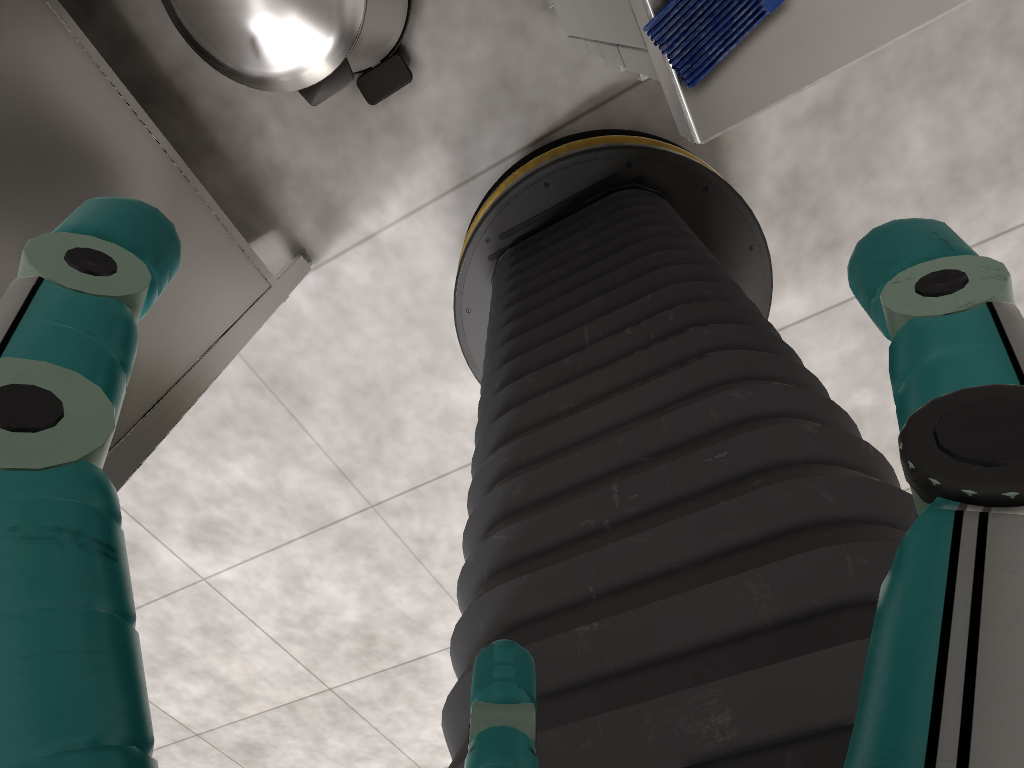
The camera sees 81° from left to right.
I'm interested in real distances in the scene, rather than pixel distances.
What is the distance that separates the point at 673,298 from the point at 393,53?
79.1cm

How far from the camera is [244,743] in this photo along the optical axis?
86.34 inches

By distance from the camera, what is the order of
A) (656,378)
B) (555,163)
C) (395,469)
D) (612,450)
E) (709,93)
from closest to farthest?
(709,93), (612,450), (656,378), (555,163), (395,469)

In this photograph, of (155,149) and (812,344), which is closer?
(155,149)

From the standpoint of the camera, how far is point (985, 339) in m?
0.078

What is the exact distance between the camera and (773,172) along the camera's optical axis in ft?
3.773

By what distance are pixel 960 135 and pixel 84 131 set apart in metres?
1.447

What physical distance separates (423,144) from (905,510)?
1037 mm

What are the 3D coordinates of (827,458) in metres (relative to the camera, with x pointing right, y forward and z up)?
(0.183, 0.349, -0.043)

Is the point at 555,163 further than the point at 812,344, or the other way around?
the point at 812,344

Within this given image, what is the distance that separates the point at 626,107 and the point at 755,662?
1051 mm

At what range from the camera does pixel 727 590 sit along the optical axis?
290 mm

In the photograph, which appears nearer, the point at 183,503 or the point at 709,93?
the point at 709,93

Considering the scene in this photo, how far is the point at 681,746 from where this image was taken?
250 millimetres

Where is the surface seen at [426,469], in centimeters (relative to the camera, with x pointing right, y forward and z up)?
(-21.8, 153.1, -21.8)

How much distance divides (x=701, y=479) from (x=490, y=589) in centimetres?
14.6

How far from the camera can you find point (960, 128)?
1106 mm

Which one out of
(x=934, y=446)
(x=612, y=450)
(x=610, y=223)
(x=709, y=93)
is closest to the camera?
(x=934, y=446)

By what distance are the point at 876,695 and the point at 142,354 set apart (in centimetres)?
85.3

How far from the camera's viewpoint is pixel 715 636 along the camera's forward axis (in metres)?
0.283

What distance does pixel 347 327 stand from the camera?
133.0 centimetres

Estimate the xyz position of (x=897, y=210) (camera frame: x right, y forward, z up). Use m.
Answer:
(0.760, 1.183, 0.342)

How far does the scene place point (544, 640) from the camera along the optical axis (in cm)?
31.8
